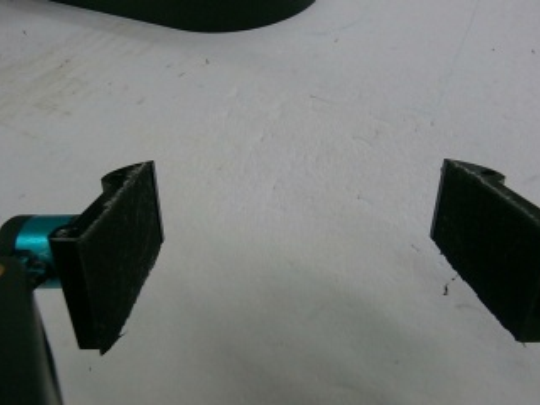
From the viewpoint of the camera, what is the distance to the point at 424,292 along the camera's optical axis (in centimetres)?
13.0

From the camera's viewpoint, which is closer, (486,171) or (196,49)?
(486,171)

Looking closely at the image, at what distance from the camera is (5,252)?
77 millimetres

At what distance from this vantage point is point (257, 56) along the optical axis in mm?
235

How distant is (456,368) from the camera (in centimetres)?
11.3

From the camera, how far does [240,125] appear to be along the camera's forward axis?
193 mm

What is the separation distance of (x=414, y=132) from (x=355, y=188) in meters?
0.050

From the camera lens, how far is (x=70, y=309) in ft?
0.231

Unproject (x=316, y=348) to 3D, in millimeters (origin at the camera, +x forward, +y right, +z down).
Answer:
(119, 15, 47)

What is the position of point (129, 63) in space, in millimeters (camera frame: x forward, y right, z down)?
(238, -92, -91)

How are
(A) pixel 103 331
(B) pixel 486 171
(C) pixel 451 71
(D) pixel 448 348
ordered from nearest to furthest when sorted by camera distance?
(A) pixel 103 331
(B) pixel 486 171
(D) pixel 448 348
(C) pixel 451 71

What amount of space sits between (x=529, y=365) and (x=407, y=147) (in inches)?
3.97

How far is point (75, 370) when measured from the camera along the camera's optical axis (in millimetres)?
119

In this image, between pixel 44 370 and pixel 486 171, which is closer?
pixel 44 370

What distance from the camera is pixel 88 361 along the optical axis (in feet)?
0.395

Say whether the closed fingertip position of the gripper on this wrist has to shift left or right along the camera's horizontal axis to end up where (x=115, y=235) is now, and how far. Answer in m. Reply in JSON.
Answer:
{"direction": "left", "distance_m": 0.042}

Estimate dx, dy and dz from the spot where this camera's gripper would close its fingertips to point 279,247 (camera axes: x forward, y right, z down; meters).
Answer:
(0.032, -0.004, 0.011)

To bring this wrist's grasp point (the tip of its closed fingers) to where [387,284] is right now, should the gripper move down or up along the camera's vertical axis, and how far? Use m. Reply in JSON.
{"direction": "down", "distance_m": 0.023}

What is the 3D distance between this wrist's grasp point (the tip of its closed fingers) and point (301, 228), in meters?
0.038

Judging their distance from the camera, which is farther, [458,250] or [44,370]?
[458,250]

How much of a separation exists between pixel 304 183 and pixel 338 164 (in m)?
0.020

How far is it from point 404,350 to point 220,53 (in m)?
0.205

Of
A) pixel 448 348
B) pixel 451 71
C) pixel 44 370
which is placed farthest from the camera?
pixel 451 71

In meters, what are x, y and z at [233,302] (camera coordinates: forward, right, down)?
(0.131, -0.013, 0.036)

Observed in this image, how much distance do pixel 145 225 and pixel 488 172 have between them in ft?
0.298

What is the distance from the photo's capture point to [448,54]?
0.744ft

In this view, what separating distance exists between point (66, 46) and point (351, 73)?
200mm
